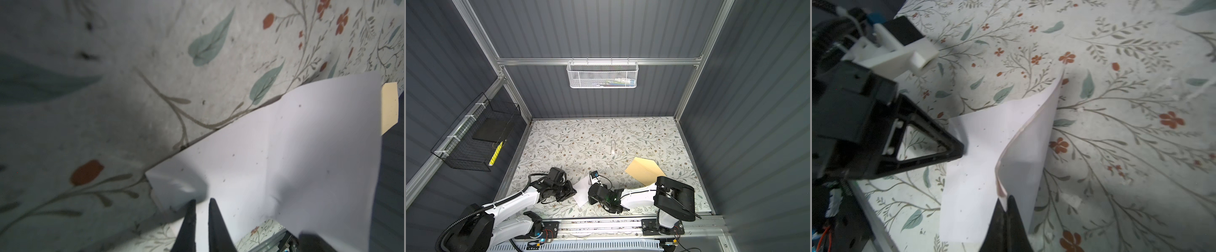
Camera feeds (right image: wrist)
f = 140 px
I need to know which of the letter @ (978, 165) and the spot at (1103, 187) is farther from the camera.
letter @ (978, 165)
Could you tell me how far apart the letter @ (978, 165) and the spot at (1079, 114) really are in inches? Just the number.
4.7
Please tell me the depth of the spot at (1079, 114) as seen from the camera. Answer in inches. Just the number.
5.5
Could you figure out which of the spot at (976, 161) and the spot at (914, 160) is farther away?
spot at (976, 161)
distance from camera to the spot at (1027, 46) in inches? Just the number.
7.5
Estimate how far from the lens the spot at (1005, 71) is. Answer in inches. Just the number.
7.4
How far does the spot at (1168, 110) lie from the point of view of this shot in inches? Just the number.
4.6
